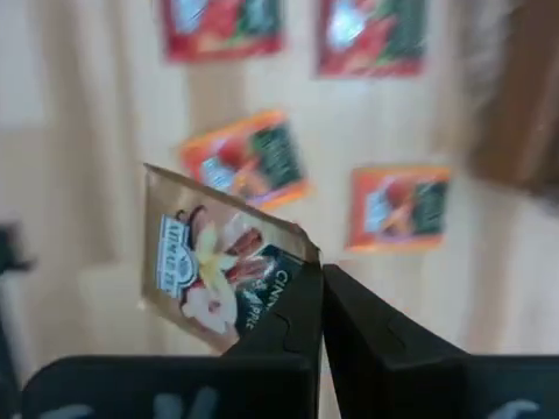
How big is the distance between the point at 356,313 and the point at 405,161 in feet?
0.757

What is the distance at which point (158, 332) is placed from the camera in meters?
0.287

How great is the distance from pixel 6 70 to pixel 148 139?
0.089m

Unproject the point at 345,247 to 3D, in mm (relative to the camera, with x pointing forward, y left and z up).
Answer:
(293, -51, -29)

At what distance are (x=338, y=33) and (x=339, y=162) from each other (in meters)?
0.086

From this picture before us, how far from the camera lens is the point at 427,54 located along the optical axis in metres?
0.264

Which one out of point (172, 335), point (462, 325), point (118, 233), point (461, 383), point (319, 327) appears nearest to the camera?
point (461, 383)

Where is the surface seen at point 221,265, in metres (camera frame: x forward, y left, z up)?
(0.142, 0.021, -0.021)

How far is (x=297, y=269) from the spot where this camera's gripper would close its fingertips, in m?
0.007

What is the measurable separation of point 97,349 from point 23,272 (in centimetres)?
7.7

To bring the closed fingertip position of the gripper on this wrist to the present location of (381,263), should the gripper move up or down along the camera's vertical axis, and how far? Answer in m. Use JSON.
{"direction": "down", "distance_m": 0.024}

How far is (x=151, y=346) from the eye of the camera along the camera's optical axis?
0.290 meters

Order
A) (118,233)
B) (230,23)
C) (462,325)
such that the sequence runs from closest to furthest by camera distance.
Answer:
(230,23) < (118,233) < (462,325)

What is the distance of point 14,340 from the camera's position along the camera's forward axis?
10.68 inches

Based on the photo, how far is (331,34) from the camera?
249mm

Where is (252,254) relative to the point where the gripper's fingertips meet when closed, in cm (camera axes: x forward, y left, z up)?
(1.8, 2.1, 0.4)

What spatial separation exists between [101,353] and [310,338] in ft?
0.900

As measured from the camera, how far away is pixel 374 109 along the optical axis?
26.9 centimetres

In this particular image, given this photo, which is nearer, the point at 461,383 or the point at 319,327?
the point at 461,383

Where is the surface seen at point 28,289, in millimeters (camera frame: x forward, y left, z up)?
(263, 175, -56)

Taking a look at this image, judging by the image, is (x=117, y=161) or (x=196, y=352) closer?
(x=117, y=161)

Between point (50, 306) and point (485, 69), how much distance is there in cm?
35.5

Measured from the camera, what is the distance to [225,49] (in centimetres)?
24.2

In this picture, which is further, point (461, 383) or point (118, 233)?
point (118, 233)

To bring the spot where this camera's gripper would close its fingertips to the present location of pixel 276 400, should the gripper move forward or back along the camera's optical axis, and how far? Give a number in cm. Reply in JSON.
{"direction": "back", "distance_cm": 7.2}

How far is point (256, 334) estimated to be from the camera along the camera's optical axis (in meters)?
0.065

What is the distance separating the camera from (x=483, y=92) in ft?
0.898
